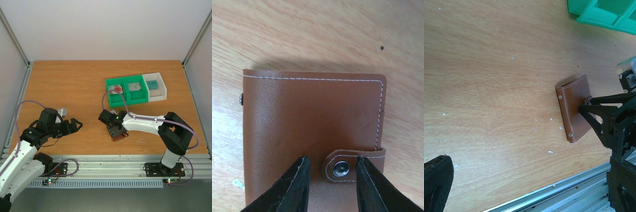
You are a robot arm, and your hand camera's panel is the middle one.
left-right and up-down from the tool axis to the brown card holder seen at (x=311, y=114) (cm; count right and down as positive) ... -1, -3
